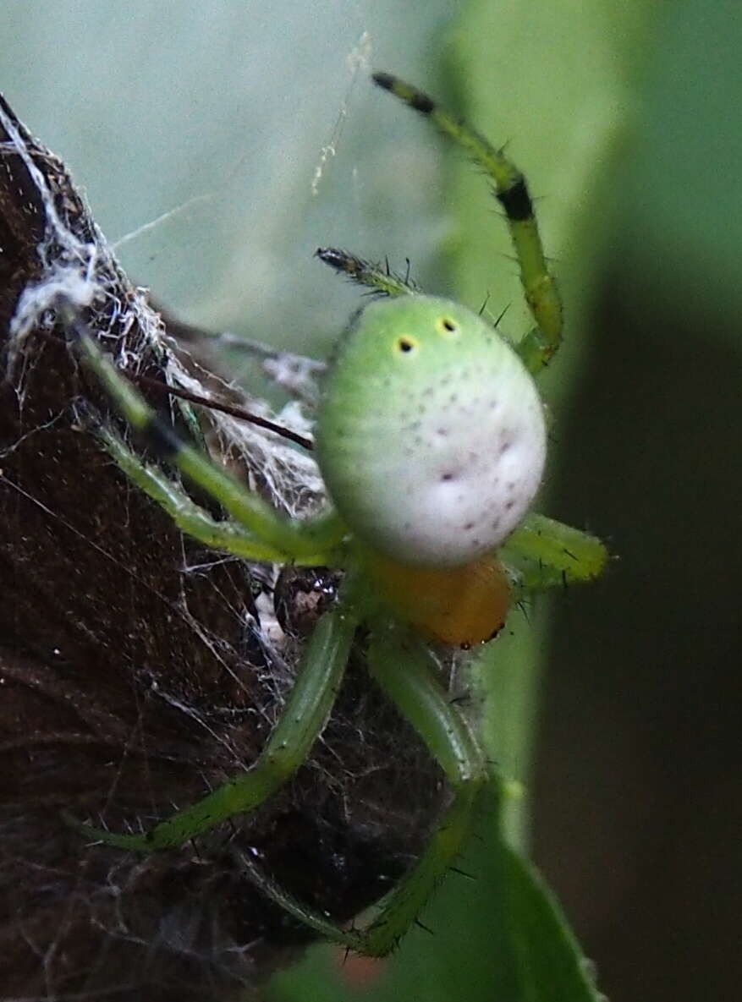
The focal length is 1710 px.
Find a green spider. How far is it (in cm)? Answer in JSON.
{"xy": [390, 524], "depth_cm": 2.6}
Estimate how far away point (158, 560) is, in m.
0.027
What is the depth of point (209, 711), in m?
0.028
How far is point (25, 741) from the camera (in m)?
0.027
